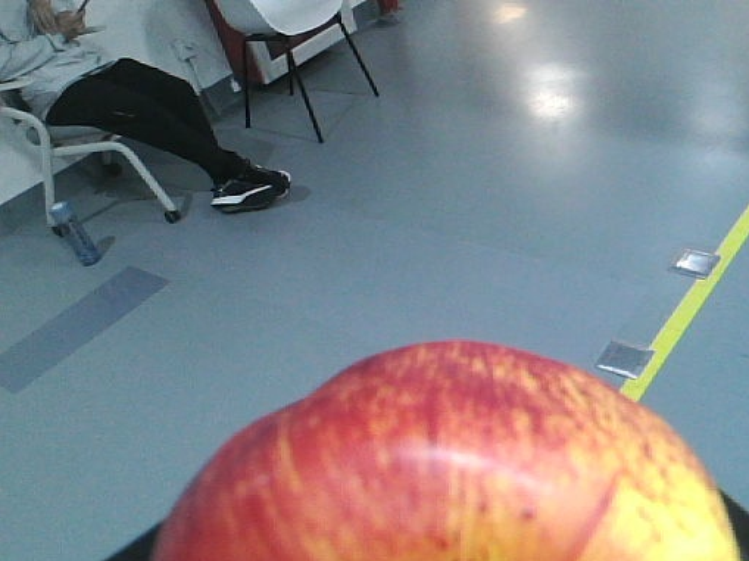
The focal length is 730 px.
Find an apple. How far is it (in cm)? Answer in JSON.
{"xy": [442, 502], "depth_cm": 7.7}
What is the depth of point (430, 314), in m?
2.127
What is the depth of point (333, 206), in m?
2.731
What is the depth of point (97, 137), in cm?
268.0
